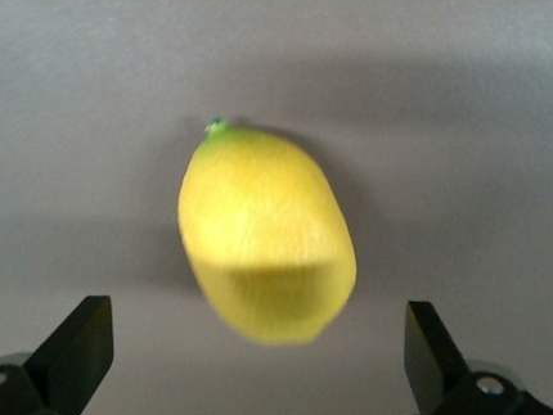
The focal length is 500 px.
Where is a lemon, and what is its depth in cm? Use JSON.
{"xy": [265, 234], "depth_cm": 17.7}
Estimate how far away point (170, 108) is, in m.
0.218
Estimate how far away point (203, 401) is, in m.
0.239
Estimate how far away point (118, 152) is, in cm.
21.9
